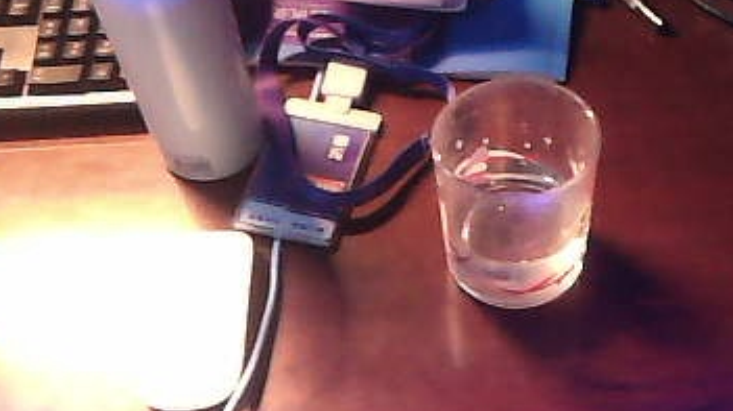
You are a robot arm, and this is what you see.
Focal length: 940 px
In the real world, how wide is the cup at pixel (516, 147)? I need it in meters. About 0.072 meters
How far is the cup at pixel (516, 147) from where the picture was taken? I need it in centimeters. About 48.8 centimeters
